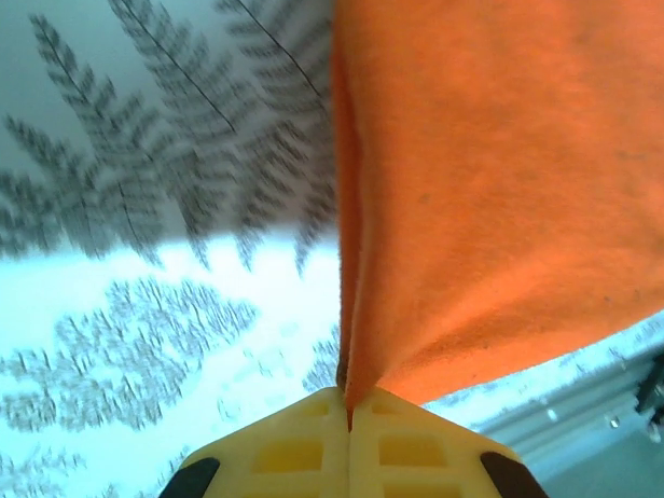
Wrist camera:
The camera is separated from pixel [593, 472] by 41.6 centimeters.
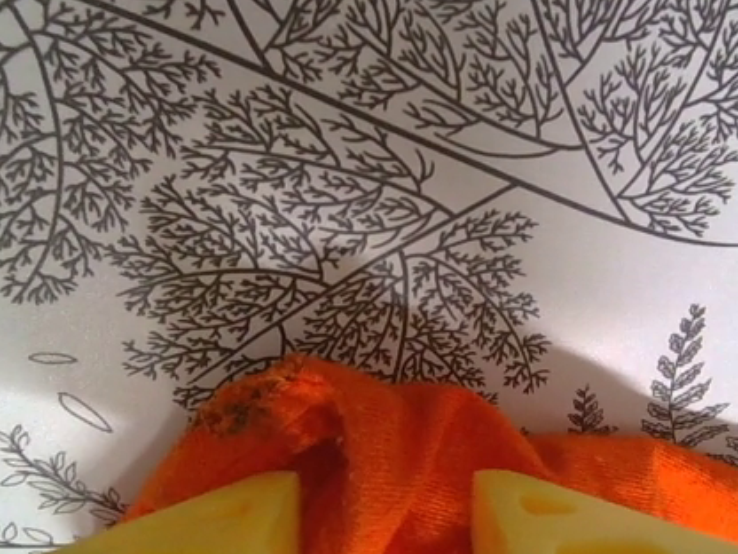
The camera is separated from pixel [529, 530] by 7.3 centimeters.
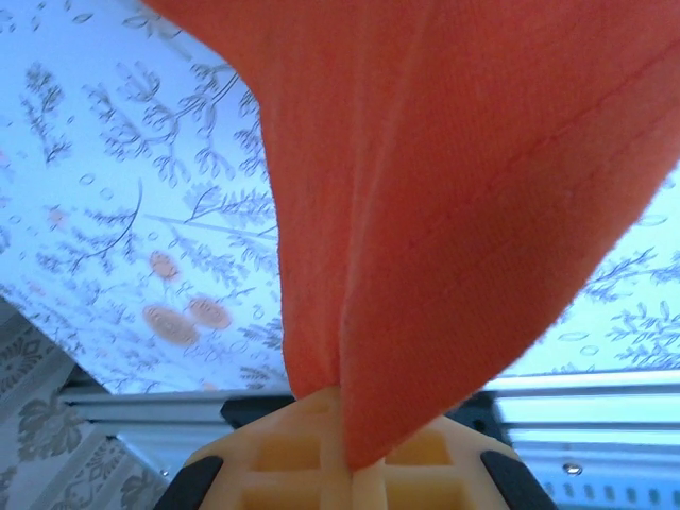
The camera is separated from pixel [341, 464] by 6.1 centimeters.
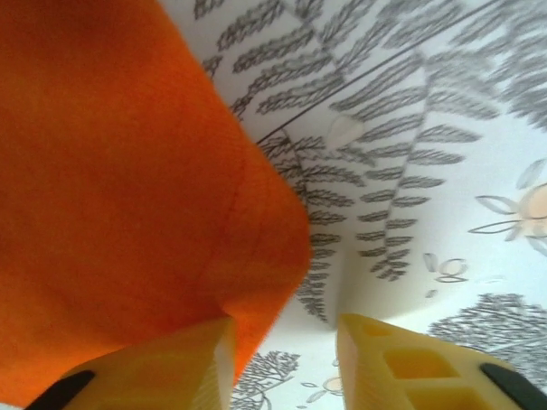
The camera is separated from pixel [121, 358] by 6.9 centimeters.
